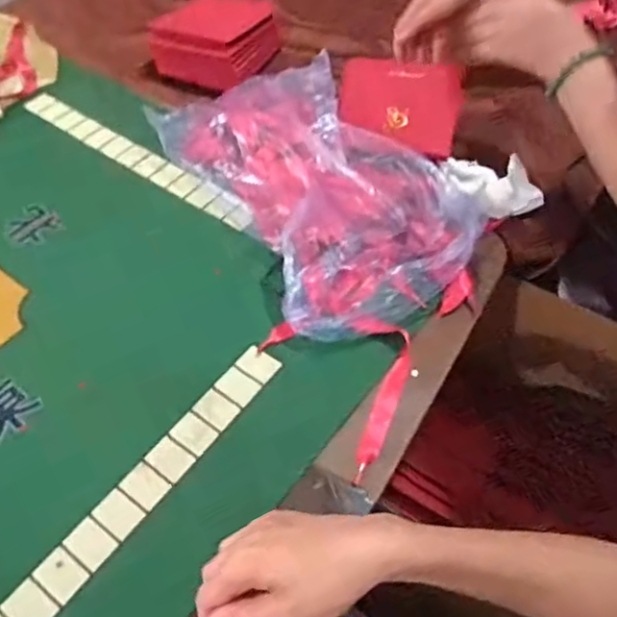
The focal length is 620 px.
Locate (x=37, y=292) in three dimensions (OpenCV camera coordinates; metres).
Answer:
(-0.289, -0.017, 0.663)

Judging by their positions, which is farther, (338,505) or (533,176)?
(533,176)

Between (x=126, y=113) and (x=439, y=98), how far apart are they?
42.4 centimetres

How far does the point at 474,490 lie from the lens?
920 mm

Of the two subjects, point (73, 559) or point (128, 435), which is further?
point (128, 435)

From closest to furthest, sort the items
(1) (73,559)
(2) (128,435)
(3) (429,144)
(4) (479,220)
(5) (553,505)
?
1. (1) (73,559)
2. (2) (128,435)
3. (4) (479,220)
4. (3) (429,144)
5. (5) (553,505)

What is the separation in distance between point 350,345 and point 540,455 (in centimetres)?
42.4

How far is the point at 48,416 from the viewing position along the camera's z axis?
581 millimetres

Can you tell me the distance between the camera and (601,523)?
0.86m

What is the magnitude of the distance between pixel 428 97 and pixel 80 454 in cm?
54.7

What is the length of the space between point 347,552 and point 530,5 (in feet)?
2.17

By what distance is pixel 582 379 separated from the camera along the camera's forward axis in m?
0.83

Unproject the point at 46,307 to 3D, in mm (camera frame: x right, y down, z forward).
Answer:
(-274, -2, 650)

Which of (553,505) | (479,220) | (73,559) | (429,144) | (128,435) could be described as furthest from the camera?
(553,505)

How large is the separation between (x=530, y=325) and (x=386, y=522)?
52.0cm

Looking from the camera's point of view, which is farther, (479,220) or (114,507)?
(479,220)

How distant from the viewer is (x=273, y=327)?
62.8 centimetres

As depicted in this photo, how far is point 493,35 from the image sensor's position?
0.79 m

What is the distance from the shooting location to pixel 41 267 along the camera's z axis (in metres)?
0.68

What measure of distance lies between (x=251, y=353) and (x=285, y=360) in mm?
35

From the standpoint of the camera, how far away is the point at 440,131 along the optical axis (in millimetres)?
740

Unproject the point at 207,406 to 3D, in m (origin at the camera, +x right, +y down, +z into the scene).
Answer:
(-0.096, 0.093, 0.591)

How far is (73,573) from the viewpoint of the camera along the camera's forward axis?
50.2cm
